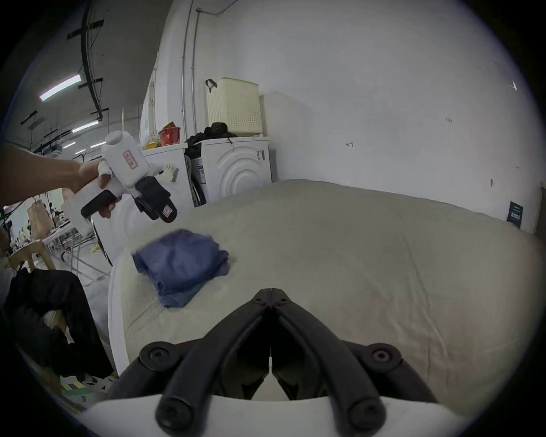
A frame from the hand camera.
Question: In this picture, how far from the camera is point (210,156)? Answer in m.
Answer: About 0.837 m

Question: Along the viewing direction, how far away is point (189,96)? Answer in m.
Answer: About 1.281 m

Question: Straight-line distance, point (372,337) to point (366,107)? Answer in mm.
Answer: About 1071 mm

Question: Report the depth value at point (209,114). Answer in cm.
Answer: About 102.1 cm

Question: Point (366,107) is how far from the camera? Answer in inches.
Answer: About 27.5 in

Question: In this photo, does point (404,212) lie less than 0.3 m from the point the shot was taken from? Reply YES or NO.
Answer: NO

